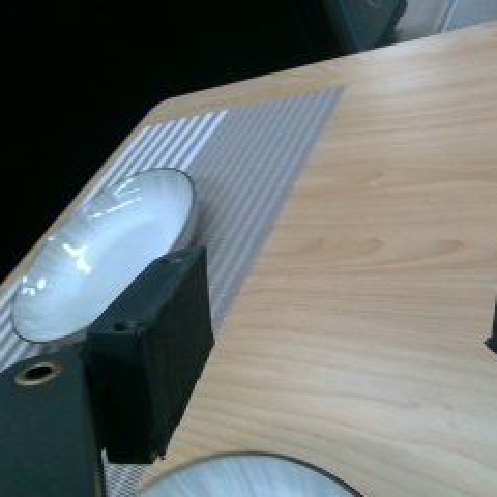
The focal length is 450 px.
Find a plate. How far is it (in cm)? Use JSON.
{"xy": [131, 224], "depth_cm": 42.8}
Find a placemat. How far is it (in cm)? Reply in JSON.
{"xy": [239, 148], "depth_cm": 43.6}
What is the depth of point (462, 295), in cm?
23.0
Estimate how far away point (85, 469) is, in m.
0.049
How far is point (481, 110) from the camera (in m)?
0.317
